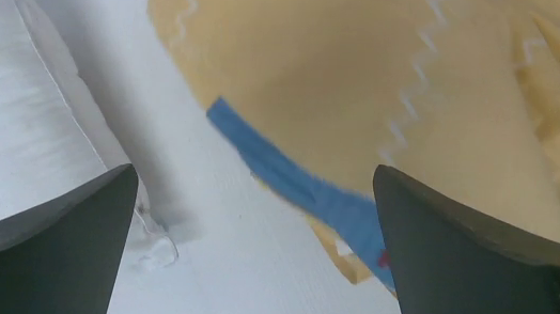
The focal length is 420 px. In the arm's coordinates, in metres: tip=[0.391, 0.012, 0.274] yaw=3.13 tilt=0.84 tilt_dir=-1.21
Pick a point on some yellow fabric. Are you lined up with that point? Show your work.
Yellow fabric: pixel (367, 51)
Where the gripper would land if it went straight down: (361, 115)
Offset right in the image ≈ 0.021 m
Offset up in the image ≈ 0.050 m
Image right, in the arm's axes = (cos(yaw), sin(yaw)) = (cos(3.13), sin(3.13)) = (-1.000, 0.012)
Image up, in the arm's axes = (-sin(yaw), cos(yaw)) = (-0.012, -1.000)
Move = offset right · image right + offset up · image up = 0.021 · (-1.000, 0.012) + 0.050 · (-0.012, -1.000) = (-0.022, -0.050) m
Goal = tip + move = (0.391, 0.012) + (-0.022, -0.050) = (0.369, -0.038) m
Length of the move = √((-0.022)² + (-0.050)²) = 0.055 m
Lined up (within 0.02 m)? 0.055 ≥ 0.02, so no
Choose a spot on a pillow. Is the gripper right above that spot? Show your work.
Pillow: pixel (13, 73)
Where the gripper would land if it went straight down: (361, 115)
Offset right in the image ≈ -0.298 m
Offset up in the image ≈ 0.042 m
Image right, in the arm's axes = (cos(yaw), sin(yaw)) = (cos(3.13), sin(3.13)) = (-1.000, 0.012)
Image up, in the arm's axes = (-sin(yaw), cos(yaw)) = (-0.012, -1.000)
Move = offset right · image right + offset up · image up = -0.298 · (-1.000, 0.012) + 0.042 · (-0.012, -1.000) = (0.297, -0.046) m
Goal = tip + move = (0.391, 0.012) + (0.297, -0.046) = (0.688, -0.034) m
Length of the move = √(0.297² + (-0.046)²) = 0.301 m
Lined up (within 0.02 m)? 0.301 ≥ 0.02, so no
